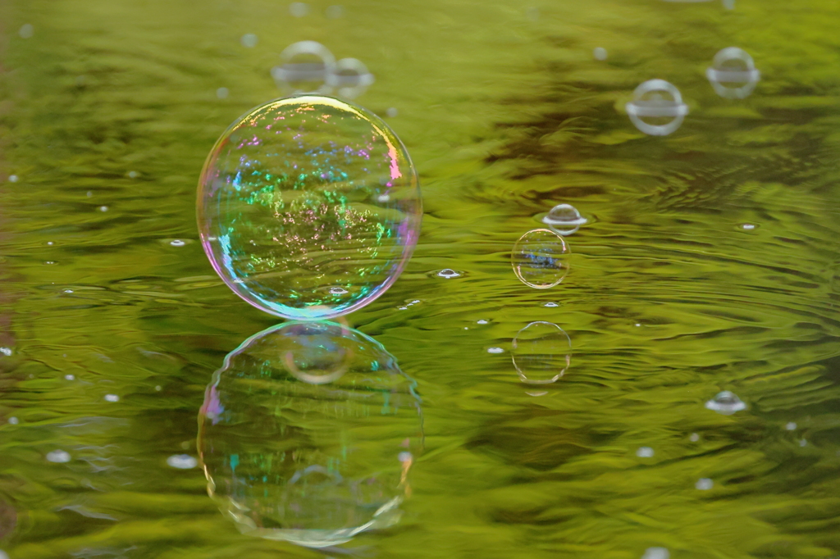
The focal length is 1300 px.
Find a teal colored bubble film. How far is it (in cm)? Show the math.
Position in the image: (309, 207)
Endpoints: (198, 202), (422, 212)
Apparent span = √((422 − 198)² + (212 − 202)²) = 224 px
Actual span ≈ 5.0 cm
Depth = focal length × actual span ÷ apparent span = 1300 × 5.0 ÷ 224 = 29.0 cm
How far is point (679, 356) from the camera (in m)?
0.303
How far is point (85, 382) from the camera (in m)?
0.285
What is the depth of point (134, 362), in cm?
29.6
